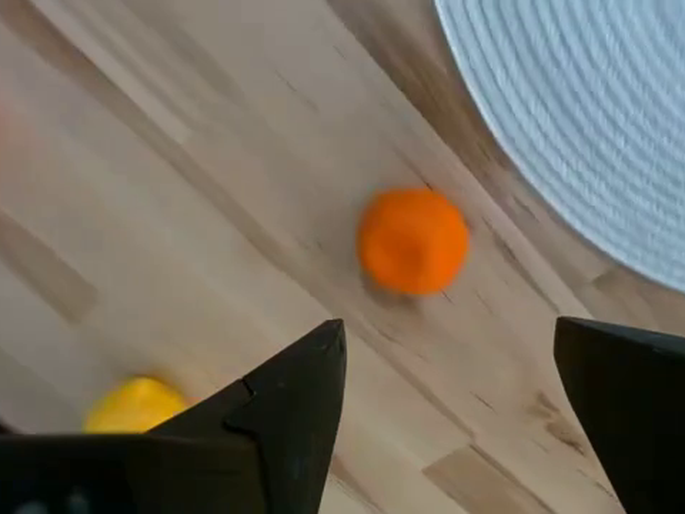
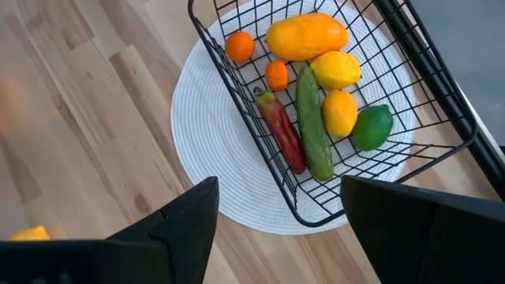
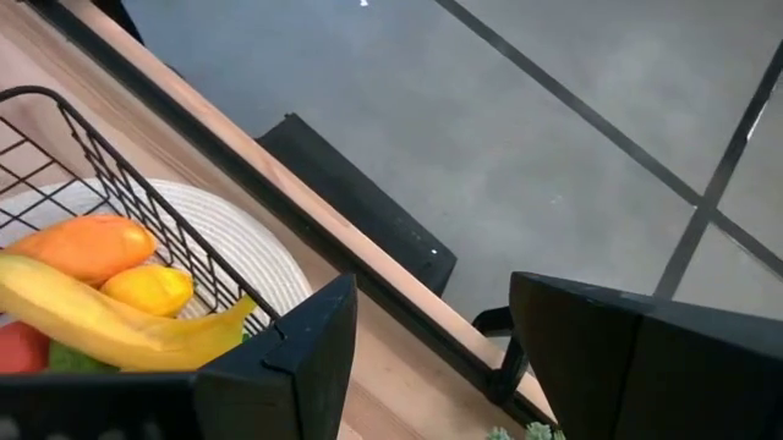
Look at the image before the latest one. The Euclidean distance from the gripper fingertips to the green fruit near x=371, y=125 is 11.3 inches.
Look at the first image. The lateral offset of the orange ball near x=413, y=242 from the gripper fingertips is 0.4 inches left.
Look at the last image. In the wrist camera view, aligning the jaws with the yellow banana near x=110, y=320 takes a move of 8.2 inches left and 4.1 inches down.
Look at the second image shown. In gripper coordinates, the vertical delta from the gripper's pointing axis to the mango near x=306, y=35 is 2.8 inches up.
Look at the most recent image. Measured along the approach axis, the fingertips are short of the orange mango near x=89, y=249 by 7.0 inches.
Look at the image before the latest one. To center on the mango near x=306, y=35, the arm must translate right.
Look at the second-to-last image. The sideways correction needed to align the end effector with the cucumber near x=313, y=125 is 2.6 inches right.
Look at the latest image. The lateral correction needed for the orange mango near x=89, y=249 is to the left.
